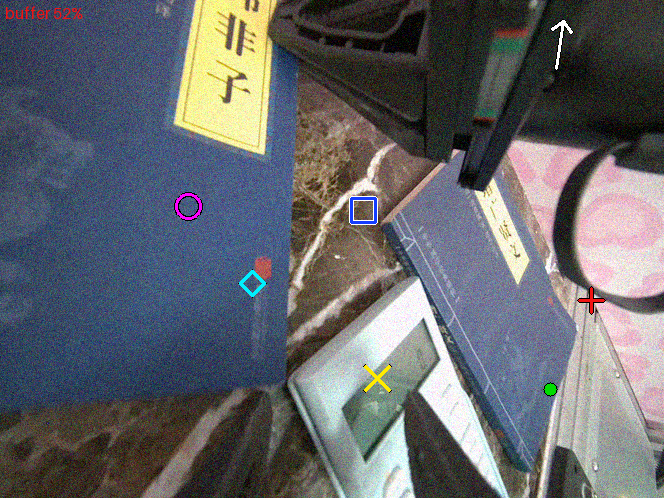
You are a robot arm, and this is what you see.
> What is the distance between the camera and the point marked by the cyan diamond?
~10.2 centimetres.
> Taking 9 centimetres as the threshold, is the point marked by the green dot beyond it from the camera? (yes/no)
Yes.
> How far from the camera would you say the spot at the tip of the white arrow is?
~5.4 centimetres.
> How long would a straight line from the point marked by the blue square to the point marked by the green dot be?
~20.6 centimetres.
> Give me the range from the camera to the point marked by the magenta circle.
~9.4 centimetres.
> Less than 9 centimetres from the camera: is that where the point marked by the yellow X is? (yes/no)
No.
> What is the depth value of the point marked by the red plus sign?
~36.4 centimetres.
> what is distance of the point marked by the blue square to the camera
~14.6 centimetres.
